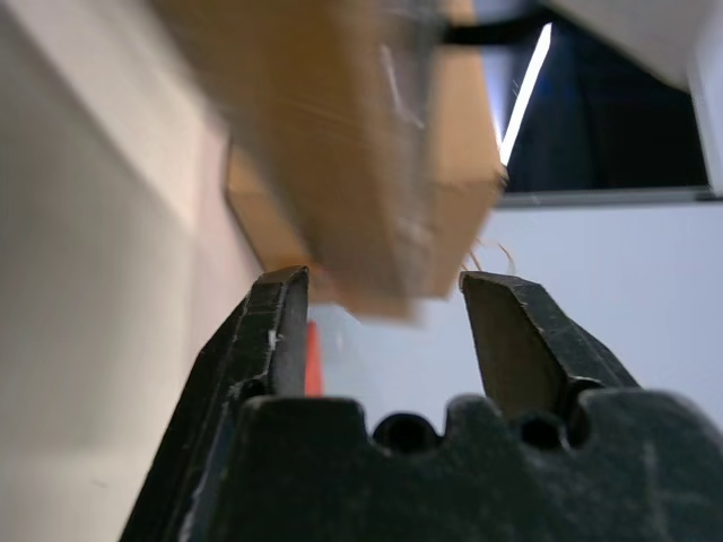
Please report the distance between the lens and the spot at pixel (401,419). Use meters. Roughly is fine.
0.06 meters

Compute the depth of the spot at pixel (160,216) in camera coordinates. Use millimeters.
229 millimeters

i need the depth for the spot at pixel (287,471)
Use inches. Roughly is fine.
2 inches

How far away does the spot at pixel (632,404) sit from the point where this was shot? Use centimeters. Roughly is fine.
6 centimeters

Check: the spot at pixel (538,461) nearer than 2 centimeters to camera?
nope

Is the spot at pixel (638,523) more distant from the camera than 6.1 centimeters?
nope

